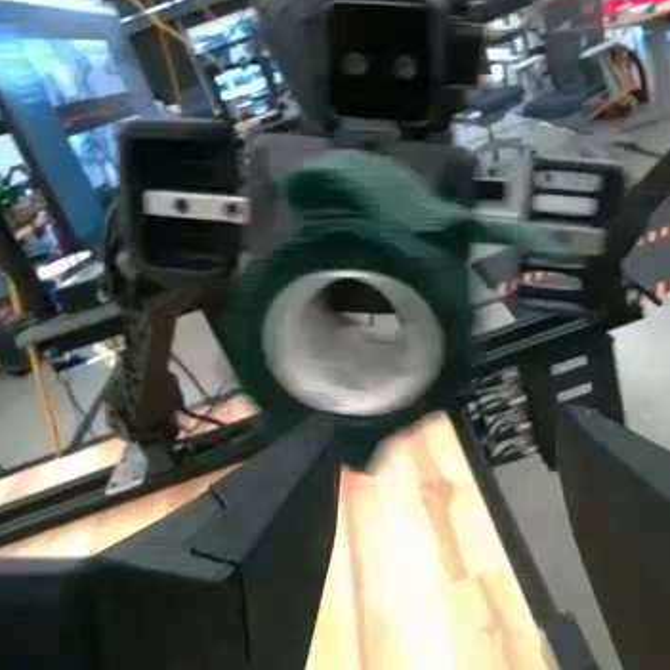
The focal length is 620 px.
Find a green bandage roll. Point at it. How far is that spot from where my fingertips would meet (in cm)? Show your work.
Where the fingertips would meet: at (457, 440), depth ≈ 11.0 cm
Green bandage roll: at (380, 237), depth ≈ 11.4 cm
Ahead = object depth − fingertip depth = 11.4 − 11.0 = 0.4 cm
Right of the fingertips ≈ -1.4 cm
Down from the fingertips ≈ -3.6 cm
Straight-line distance = √(ahead² + right² + down²) = √(0.4² + (-1.4)² + (-3.6)²) = 3.9 cm
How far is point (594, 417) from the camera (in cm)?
9.9
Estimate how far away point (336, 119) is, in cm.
23.6
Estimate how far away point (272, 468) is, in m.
0.079
